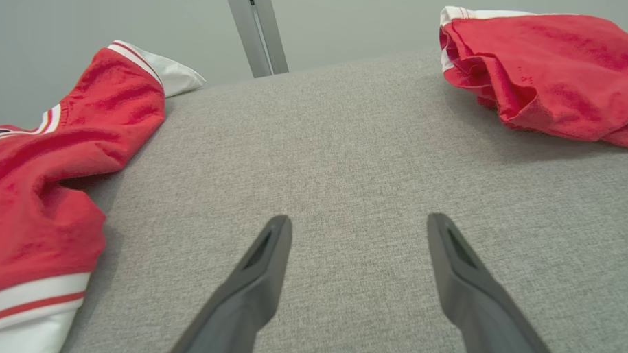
**Pixel (54, 212) or pixel (231, 348): which one is farther away from the camera?**
pixel (54, 212)

**Please tell me the depth of pixel (48, 191) as seen from the camera. Measure in metres.**
0.204

**Say the depth of pixel (117, 3). Measure in metres.**
0.634

**What depth does the camera see pixel (178, 123) at? Measure in metres.**
0.330

